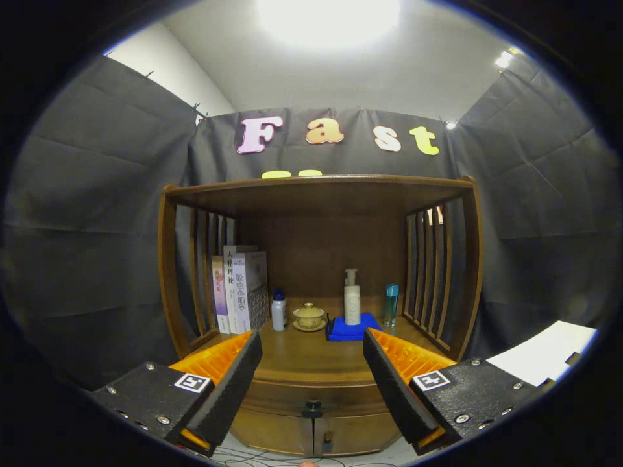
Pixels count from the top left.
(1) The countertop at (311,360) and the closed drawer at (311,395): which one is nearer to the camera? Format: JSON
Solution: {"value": "closed drawer"}
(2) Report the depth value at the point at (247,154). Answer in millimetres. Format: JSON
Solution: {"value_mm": 1233}
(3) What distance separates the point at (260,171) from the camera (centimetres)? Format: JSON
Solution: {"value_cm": 122.3}
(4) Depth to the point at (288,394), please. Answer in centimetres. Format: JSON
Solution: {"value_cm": 26.4}
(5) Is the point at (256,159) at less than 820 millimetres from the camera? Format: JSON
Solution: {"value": false}
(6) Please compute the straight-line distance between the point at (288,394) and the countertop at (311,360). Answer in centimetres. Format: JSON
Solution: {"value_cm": 10.7}
